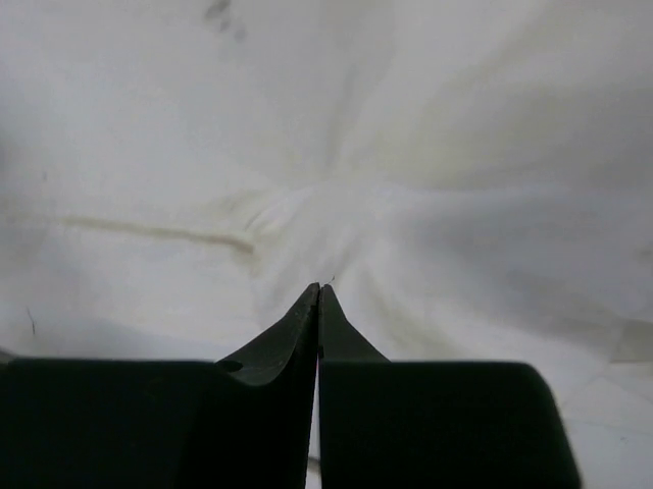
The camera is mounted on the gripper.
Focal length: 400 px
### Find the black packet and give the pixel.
No black packet visible

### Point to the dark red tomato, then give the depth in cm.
Not in view

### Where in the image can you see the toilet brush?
Not in view

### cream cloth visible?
Yes

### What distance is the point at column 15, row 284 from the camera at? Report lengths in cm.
About 38.9 centimeters

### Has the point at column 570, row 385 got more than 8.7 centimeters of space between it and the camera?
Yes

